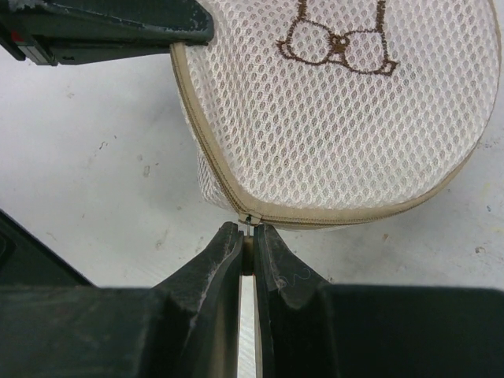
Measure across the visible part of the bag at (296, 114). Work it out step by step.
True size ~ 13.6 cm
Endpoints: (186, 114), (490, 114)
Size in the image = 490 - 186 = 304 px
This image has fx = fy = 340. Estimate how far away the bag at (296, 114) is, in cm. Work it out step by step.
Distance from the camera = focal length * true size / size in the image = 340 * 13.6 / 304 = 15.2 cm
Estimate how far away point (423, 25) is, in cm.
15.5
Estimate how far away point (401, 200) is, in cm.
14.7
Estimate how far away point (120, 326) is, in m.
0.032
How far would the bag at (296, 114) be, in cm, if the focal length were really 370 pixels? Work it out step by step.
Distance from the camera = focal length * true size / size in the image = 370 * 13.6 / 304 = 16.6 cm
